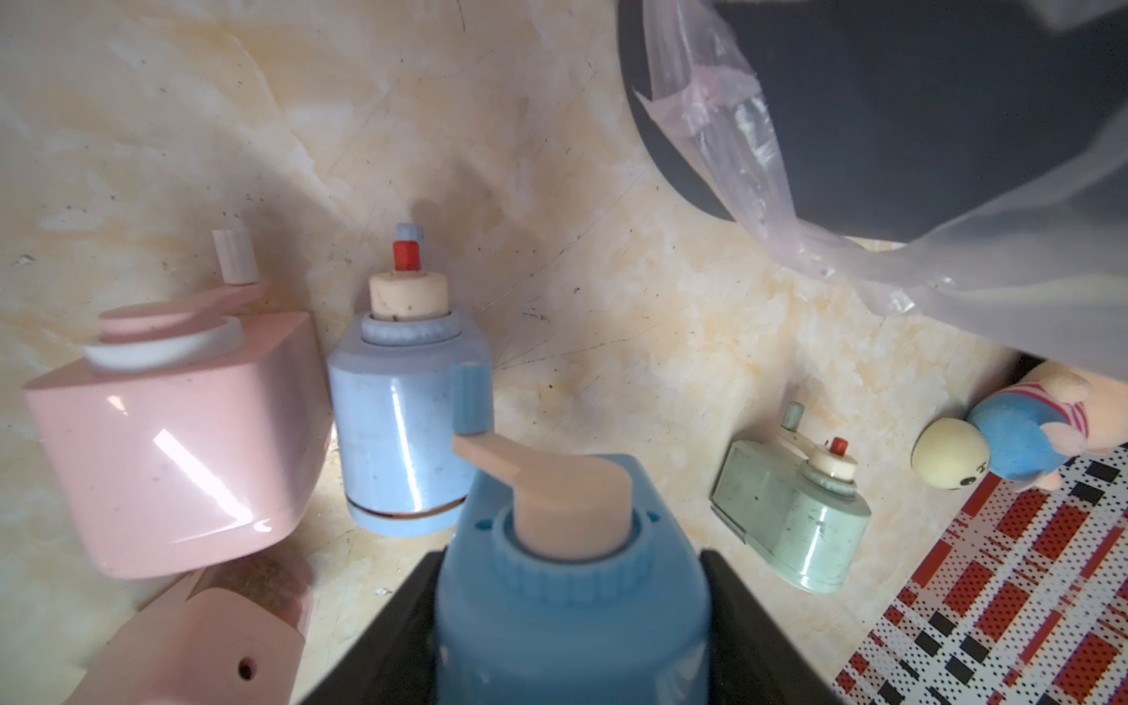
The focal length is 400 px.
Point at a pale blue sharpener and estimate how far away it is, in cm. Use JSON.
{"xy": [550, 633], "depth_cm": 6.8}
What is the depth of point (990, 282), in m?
0.114
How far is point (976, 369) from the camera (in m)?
0.424
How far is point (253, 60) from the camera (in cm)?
15.5
